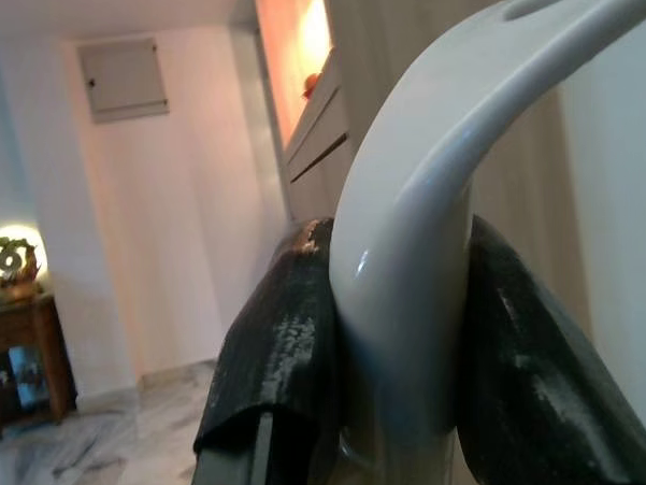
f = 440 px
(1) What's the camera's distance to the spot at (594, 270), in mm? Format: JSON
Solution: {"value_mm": 889}
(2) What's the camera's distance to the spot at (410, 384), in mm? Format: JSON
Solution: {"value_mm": 64}
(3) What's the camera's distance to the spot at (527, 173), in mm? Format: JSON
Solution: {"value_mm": 866}
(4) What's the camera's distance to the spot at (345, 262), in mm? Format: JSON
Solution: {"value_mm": 64}
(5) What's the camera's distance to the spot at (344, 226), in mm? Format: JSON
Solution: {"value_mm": 67}
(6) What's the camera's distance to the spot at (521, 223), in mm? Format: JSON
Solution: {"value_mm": 873}
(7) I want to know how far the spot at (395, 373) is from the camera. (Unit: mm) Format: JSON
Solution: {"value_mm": 64}
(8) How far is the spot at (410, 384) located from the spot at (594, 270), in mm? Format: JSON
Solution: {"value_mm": 988}
